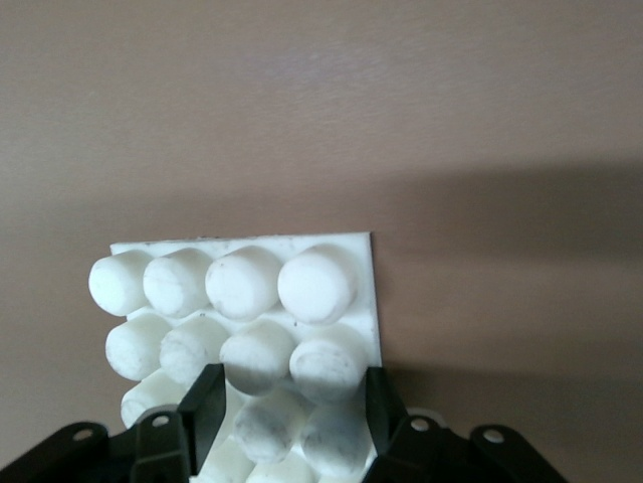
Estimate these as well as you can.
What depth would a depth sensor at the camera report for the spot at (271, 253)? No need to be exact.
155 millimetres
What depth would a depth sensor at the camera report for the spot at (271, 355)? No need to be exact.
145 millimetres
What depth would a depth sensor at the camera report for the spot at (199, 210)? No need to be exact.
170 millimetres
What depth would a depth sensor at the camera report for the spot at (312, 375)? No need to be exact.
138 millimetres
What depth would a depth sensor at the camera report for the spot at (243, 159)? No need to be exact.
157 millimetres
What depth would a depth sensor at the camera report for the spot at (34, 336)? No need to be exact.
232 millimetres
